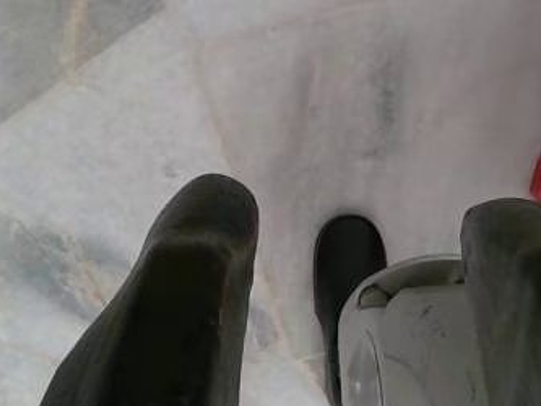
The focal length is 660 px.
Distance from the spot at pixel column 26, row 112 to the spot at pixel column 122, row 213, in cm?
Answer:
It comes to 13.0 centimeters.
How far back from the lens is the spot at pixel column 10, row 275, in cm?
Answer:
Its depth is about 63.8 centimeters.
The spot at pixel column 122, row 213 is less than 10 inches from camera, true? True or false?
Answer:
False.
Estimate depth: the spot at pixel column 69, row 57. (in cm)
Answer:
It's 62.5 centimeters away.
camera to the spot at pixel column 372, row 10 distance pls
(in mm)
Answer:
615 millimeters or so.
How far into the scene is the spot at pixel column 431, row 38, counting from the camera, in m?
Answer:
Roughly 0.615 meters.
